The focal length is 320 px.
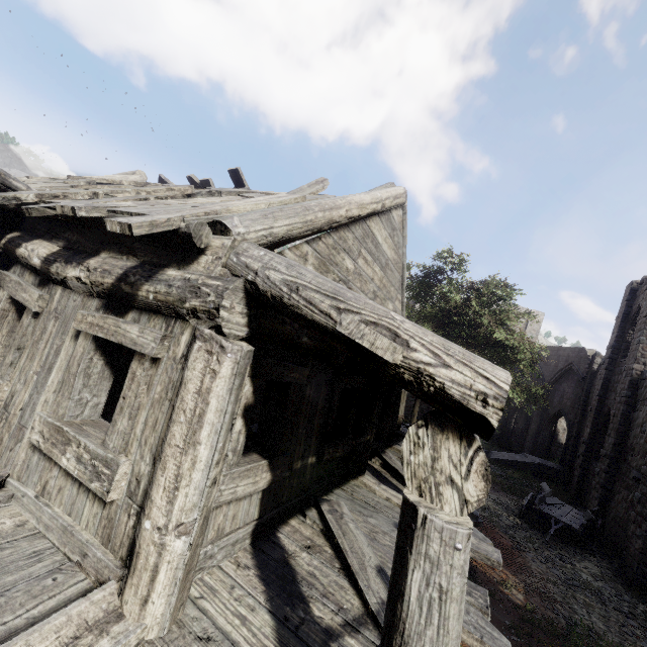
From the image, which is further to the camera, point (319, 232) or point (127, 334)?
point (319, 232)

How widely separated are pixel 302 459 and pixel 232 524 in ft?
4.77

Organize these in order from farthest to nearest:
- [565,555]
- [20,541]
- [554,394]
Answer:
[554,394]
[565,555]
[20,541]

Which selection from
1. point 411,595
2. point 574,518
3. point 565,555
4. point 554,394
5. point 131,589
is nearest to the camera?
point 411,595

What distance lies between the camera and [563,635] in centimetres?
698

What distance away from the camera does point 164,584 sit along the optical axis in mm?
2375

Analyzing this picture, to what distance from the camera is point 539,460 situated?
23328 millimetres

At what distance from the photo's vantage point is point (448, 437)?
6.82 feet

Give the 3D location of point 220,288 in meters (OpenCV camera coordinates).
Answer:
(-0.87, -0.30, 2.74)

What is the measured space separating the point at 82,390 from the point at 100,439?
0.63 m

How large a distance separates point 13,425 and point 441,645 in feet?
14.9

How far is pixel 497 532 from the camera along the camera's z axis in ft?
37.2

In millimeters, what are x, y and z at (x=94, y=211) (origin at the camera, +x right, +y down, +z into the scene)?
(-2317, -1130, 3273)

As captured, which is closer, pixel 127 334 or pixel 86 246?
pixel 127 334

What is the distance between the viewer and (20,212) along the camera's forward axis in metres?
4.42

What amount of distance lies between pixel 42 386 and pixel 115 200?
2259 millimetres

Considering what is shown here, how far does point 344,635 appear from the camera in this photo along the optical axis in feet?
9.86

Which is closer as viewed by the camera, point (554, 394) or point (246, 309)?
point (246, 309)

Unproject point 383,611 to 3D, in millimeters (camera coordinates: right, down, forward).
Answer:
(621, 2971, 3342)

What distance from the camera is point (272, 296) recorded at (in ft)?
8.64

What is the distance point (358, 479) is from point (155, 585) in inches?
184

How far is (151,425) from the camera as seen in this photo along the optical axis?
111 inches

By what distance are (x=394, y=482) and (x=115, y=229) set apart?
7.45 m
